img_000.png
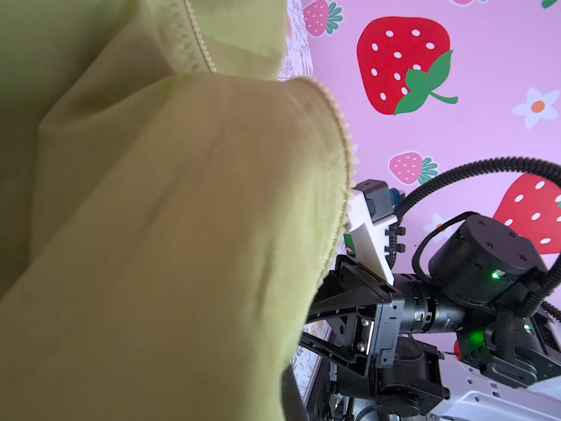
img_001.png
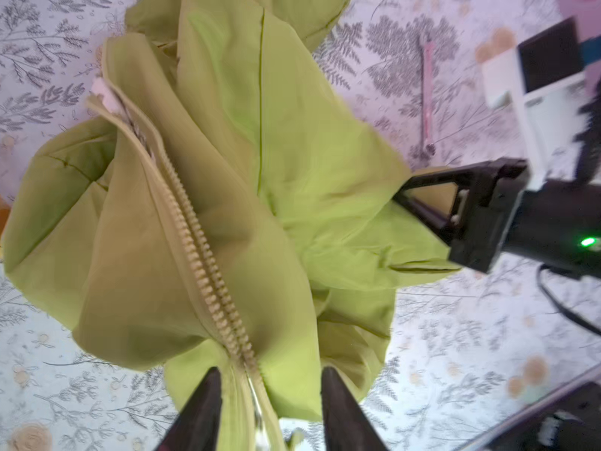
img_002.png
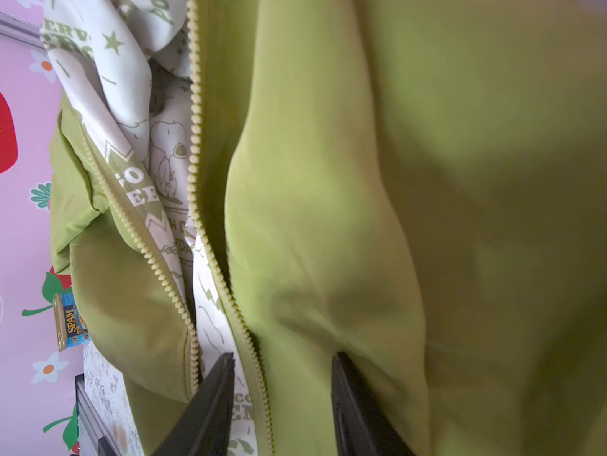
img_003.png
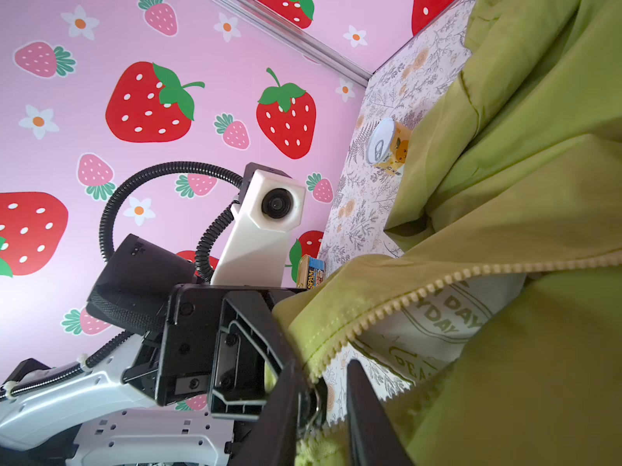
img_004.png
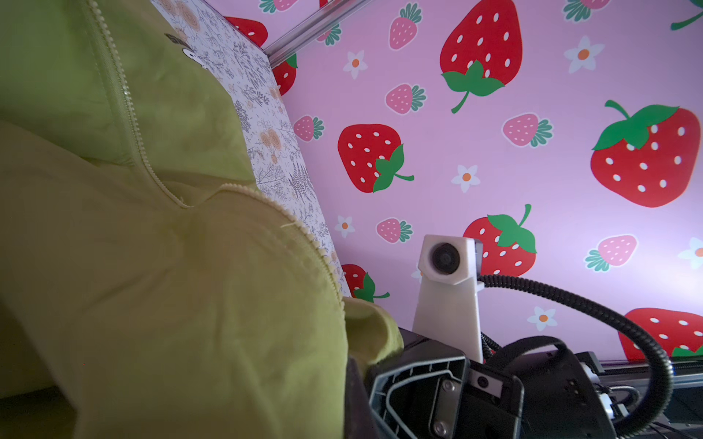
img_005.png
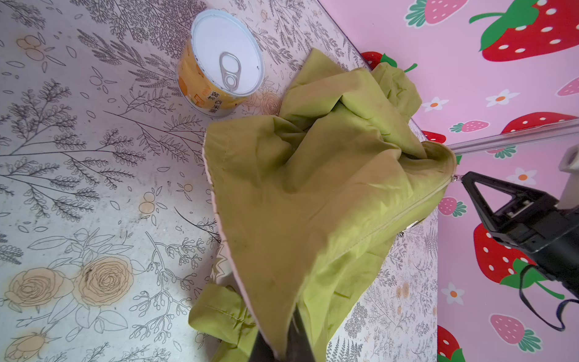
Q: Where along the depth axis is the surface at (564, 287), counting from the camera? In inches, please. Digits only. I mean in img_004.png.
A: 23.2
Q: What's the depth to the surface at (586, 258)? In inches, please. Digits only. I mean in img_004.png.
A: 22.2
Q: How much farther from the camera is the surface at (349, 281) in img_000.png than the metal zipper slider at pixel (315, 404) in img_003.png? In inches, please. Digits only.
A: 5.2
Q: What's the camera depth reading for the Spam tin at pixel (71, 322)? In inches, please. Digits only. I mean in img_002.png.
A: 18.0
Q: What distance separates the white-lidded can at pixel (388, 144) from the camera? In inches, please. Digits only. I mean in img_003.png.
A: 15.4
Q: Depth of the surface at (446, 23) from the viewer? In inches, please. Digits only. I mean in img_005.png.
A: 17.5
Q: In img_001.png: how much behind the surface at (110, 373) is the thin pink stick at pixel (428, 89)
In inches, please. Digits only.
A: 5.1
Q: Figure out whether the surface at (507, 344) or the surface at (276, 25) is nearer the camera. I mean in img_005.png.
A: surface at (276, 25)
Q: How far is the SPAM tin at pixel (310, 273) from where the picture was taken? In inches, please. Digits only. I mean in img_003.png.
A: 24.1
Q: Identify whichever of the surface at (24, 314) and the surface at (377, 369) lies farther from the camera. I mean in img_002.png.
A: surface at (24, 314)
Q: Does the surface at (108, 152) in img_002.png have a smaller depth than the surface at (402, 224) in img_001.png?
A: Yes.
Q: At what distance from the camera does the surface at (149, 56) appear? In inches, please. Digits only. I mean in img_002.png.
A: 5.3
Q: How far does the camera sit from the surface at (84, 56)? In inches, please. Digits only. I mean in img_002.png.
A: 5.3
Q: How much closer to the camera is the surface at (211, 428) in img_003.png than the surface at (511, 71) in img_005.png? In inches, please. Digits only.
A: 4.7
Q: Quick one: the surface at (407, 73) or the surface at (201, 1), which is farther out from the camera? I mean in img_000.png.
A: surface at (407, 73)
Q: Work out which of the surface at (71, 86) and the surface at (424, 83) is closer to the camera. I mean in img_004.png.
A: surface at (71, 86)
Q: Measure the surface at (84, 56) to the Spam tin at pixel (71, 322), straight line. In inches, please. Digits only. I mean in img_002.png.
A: 20.6
